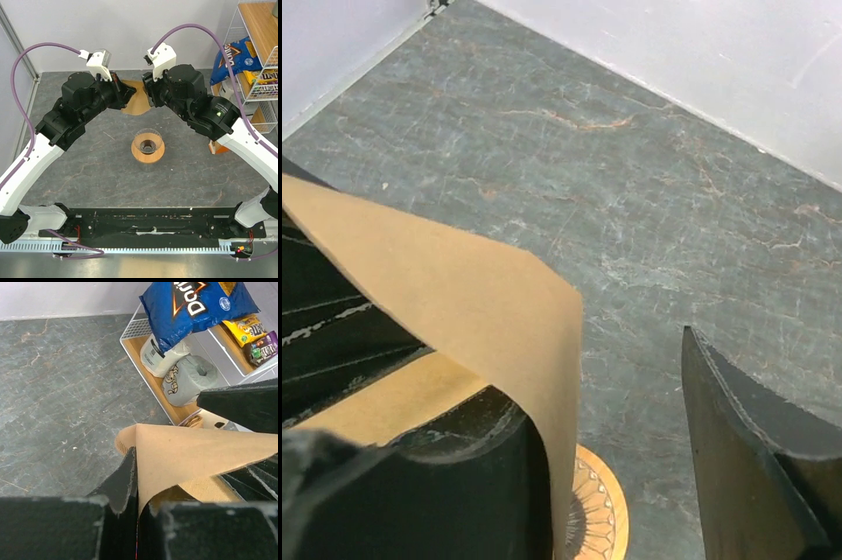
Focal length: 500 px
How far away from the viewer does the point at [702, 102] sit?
0.67 m
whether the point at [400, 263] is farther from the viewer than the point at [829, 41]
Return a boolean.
False
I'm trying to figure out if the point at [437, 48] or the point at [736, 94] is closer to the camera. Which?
The point at [736, 94]
